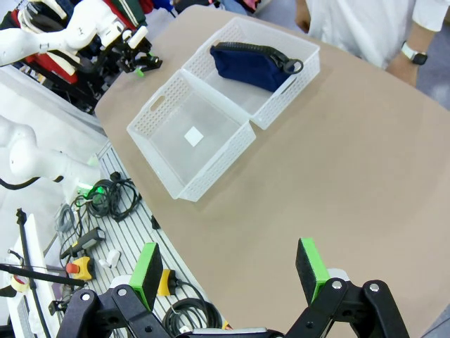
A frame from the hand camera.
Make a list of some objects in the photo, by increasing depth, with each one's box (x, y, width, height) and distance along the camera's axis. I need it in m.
wristwatch: [401, 42, 27, 23]; 0.438 m
white plastic basket: [183, 18, 137, 112]; 0.467 m
navy blue pouch: [210, 42, 93, 50]; 0.506 m
white square sticker: [184, 127, 20, 20]; 0.618 m
white plastic basket: [127, 70, 129, 131]; 0.628 m

